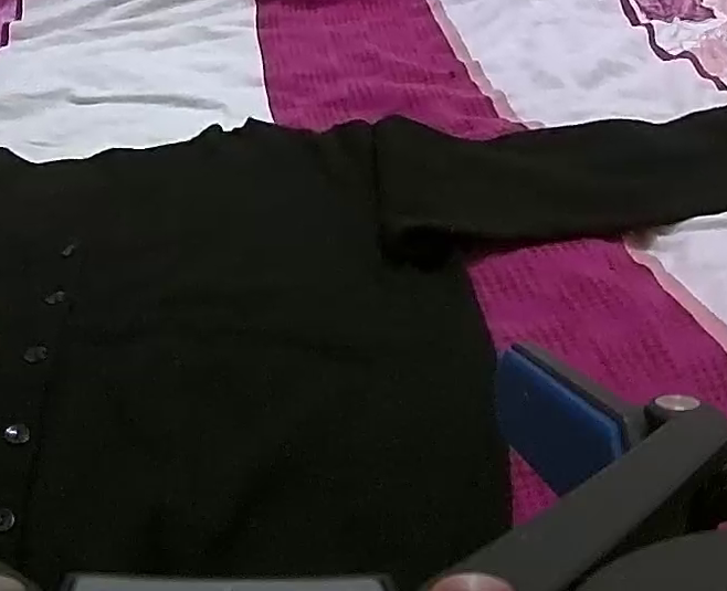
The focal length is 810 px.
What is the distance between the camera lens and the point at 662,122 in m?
0.613

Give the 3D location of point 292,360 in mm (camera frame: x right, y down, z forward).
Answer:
(-35, 33, 412)

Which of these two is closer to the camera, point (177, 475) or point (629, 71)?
point (177, 475)

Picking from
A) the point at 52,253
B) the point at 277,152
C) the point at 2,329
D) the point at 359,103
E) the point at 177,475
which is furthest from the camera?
the point at 359,103

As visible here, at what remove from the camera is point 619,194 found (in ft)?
1.730

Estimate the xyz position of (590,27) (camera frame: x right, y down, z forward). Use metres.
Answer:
(0.229, -0.253, 0.761)

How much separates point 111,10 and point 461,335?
0.625 metres

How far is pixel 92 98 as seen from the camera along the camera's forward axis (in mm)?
708

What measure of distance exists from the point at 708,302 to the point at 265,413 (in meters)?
0.254

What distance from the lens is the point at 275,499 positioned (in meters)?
0.343

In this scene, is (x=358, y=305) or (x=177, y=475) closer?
(x=177, y=475)

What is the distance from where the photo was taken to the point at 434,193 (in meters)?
0.512

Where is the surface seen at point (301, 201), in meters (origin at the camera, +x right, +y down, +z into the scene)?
(-0.041, -0.062, 0.541)

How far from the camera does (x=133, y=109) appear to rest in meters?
0.687

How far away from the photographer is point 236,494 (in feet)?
1.118

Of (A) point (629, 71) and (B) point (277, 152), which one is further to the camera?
(A) point (629, 71)

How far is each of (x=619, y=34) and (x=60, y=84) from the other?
21.44 inches

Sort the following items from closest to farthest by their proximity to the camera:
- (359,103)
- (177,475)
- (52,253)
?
(177,475)
(52,253)
(359,103)

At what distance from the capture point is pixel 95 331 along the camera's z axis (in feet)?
1.400

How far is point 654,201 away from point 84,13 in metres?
0.650

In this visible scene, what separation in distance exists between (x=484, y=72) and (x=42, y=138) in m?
0.386

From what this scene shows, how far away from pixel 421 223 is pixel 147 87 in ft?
1.170

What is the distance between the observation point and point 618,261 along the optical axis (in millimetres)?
486
